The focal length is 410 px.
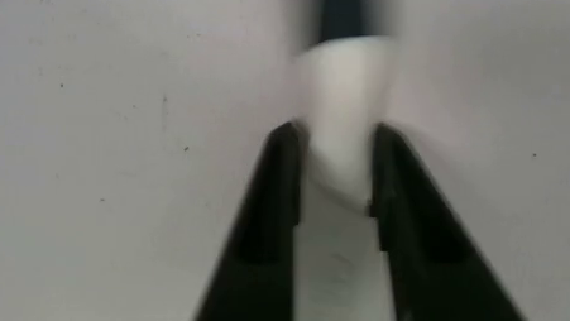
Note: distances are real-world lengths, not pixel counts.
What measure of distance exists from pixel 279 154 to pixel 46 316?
9.5 cm

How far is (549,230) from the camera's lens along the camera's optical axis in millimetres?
117

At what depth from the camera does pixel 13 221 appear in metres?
0.128

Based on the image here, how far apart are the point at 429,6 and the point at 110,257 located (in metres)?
0.118

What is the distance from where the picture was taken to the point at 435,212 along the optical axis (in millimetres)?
88

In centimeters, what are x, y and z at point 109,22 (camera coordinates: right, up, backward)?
(-4.8, 3.8, -11.4)

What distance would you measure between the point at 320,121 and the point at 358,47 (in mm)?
22

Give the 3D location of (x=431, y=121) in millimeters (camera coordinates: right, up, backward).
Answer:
(41, 11, -113)

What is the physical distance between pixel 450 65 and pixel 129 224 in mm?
104

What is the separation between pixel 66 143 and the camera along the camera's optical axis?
0.122 meters

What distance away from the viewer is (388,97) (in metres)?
0.112

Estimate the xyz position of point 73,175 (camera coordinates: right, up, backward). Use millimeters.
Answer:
(-62, -4, -124)

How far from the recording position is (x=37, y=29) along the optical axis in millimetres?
116

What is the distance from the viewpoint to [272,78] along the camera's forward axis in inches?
4.46

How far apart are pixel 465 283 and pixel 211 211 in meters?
0.074

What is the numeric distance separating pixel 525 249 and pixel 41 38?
15.2cm

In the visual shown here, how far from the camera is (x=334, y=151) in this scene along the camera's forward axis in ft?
0.372

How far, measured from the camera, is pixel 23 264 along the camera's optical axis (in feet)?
0.430
